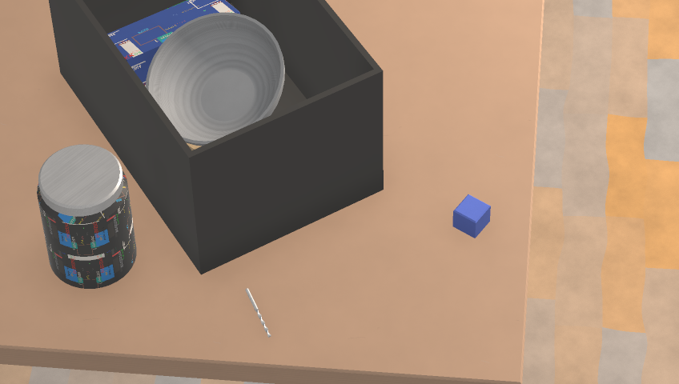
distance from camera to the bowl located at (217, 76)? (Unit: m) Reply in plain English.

Roughly 2.22 m from the viewpoint.

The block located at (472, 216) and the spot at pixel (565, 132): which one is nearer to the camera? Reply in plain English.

The block located at (472, 216) sits closer.

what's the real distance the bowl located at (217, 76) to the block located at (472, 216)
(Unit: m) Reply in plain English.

That's roughly 0.28 m.

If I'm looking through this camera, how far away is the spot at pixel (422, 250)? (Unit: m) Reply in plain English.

Depth: 2.18 m.

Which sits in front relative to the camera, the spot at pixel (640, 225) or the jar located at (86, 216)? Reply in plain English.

The jar located at (86, 216), I think.

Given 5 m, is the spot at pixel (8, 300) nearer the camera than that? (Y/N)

Y

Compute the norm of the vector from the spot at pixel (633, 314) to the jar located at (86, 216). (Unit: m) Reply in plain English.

Around 1.25 m.

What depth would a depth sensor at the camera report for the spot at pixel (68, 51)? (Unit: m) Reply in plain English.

Maybe 2.26 m.

